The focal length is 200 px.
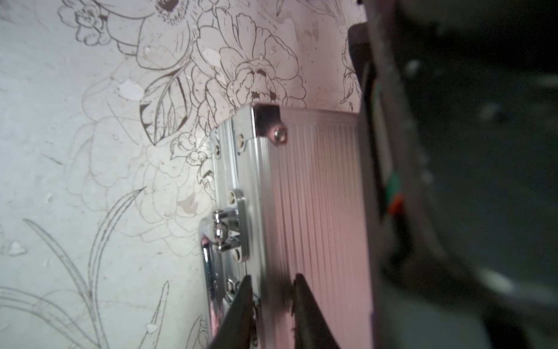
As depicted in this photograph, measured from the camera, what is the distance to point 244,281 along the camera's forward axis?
89 millimetres

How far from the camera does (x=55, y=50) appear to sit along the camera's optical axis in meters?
0.10

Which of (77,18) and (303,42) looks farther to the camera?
(303,42)

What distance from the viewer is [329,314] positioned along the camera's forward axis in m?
0.11

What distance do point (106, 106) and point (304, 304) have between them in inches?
5.34

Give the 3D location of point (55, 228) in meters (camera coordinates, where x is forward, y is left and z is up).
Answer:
(0.096, 0.110, -0.025)

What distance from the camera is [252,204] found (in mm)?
86

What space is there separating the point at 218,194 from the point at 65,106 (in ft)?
0.29

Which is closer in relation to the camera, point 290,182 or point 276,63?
point 290,182

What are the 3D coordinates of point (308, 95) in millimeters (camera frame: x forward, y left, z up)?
(195, -29, 72)

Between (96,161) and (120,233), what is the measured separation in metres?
0.04

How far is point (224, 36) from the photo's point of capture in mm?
148

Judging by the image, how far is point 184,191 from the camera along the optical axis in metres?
0.13

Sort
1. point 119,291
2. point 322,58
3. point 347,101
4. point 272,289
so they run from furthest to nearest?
point 347,101 > point 322,58 > point 119,291 > point 272,289

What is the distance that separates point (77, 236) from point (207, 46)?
0.434 ft

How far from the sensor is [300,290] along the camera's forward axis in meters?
0.08

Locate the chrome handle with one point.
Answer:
(209, 269)

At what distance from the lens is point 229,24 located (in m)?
0.15
